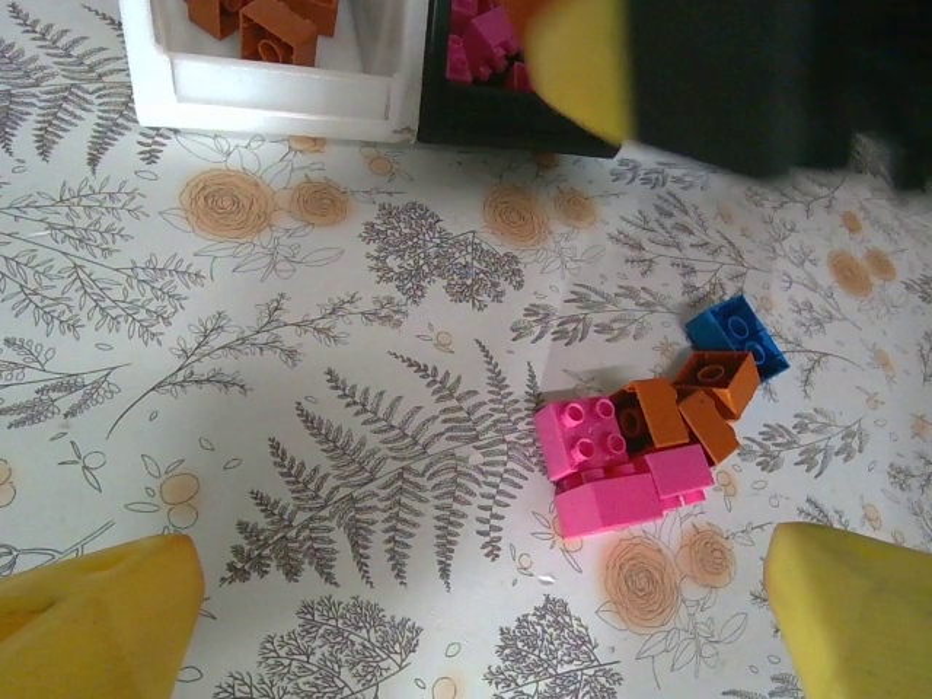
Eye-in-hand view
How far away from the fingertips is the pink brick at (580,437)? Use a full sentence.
Right now, the pink brick at (580,437) is 6.3 inches from the gripper tips.
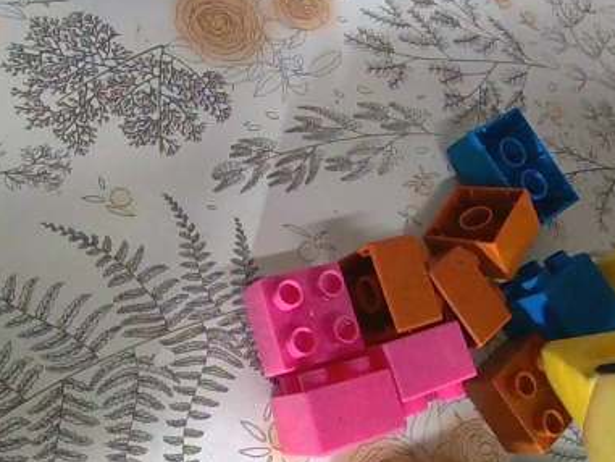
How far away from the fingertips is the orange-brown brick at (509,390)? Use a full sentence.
Right now, the orange-brown brick at (509,390) is 6.5 inches from the gripper tips.
